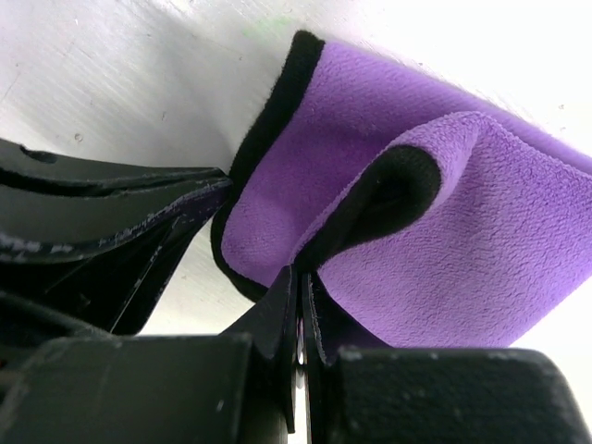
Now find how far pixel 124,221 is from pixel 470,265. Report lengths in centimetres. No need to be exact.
That's roughly 13 cm.

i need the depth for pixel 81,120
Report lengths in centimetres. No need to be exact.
Depth: 17 cm.

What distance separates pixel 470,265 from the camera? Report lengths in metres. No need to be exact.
About 0.15 m.

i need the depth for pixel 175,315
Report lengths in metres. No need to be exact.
Looks like 0.24 m.

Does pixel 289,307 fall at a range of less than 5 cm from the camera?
No

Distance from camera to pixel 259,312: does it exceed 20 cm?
No

